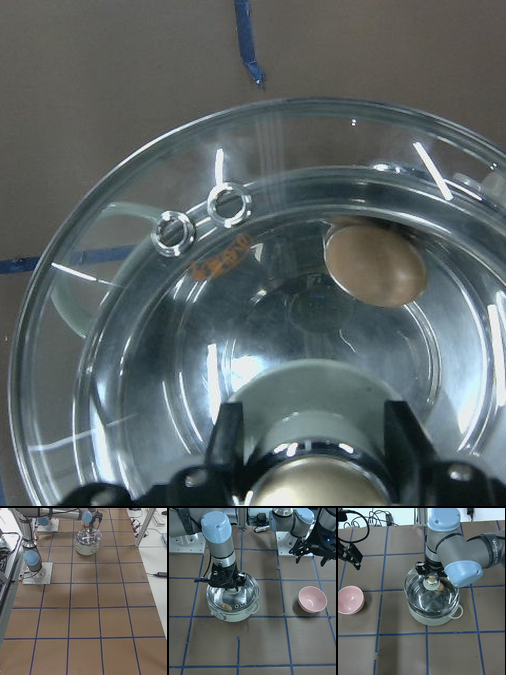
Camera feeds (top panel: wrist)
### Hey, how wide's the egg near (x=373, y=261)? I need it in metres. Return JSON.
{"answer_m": 0.042}

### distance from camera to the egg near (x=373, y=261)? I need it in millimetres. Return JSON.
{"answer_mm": 260}

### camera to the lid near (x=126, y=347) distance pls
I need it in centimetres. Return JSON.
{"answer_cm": 22.6}

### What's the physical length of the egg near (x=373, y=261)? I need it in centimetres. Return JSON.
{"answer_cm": 5.9}

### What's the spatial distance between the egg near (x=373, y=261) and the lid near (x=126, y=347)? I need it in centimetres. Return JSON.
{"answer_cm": 13.1}

